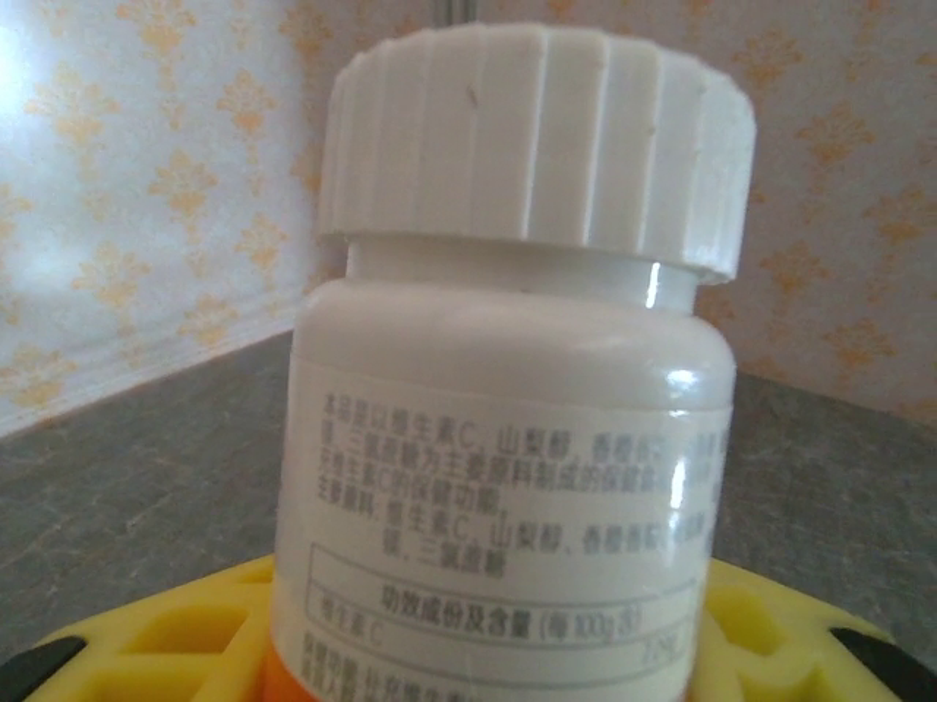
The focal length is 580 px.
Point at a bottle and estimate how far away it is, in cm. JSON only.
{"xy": [513, 397], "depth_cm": 4.8}
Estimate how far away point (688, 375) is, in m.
0.05
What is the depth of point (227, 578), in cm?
7.5
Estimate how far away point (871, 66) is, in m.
0.48
